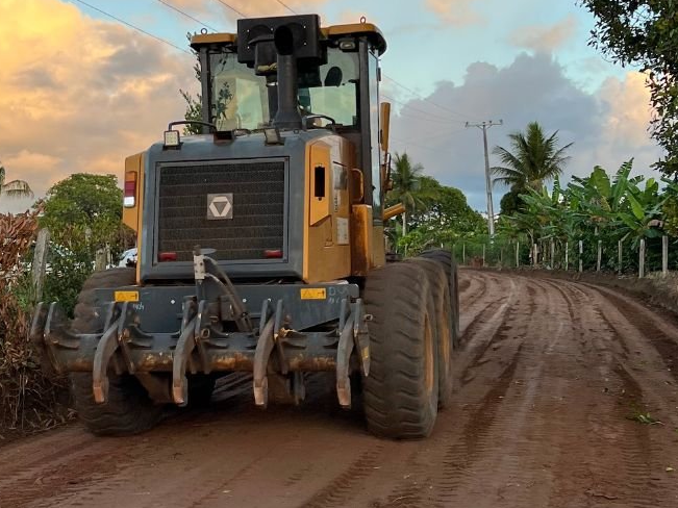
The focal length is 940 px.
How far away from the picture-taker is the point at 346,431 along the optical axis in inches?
290

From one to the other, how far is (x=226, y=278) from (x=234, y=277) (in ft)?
1.08

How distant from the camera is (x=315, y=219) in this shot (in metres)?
6.82

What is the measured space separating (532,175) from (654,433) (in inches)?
1854

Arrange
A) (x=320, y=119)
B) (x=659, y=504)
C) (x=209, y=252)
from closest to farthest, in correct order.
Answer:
(x=659, y=504) < (x=209, y=252) < (x=320, y=119)

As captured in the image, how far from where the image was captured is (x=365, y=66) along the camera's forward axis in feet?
26.2

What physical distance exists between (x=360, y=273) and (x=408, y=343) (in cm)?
100

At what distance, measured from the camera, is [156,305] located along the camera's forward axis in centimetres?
677

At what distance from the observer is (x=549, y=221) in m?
38.9

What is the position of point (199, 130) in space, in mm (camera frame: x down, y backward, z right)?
(-1238, -9359, -1401)

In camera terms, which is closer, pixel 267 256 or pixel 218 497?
pixel 218 497

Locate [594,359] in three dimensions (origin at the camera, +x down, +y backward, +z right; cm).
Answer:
(133, -1220, 319)

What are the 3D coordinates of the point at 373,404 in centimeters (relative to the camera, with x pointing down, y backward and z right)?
(108, -684, 24)

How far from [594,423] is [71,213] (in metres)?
35.4

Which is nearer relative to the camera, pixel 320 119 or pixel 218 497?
pixel 218 497

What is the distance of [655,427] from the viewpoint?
7.83 metres

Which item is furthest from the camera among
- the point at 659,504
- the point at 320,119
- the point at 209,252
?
the point at 320,119

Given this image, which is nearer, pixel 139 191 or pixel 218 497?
pixel 218 497

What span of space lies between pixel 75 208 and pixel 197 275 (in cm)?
3977

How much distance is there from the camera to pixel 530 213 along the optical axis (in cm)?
4065

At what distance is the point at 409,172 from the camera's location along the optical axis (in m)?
62.2

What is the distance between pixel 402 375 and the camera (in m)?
6.73

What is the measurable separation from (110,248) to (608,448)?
23.9 ft
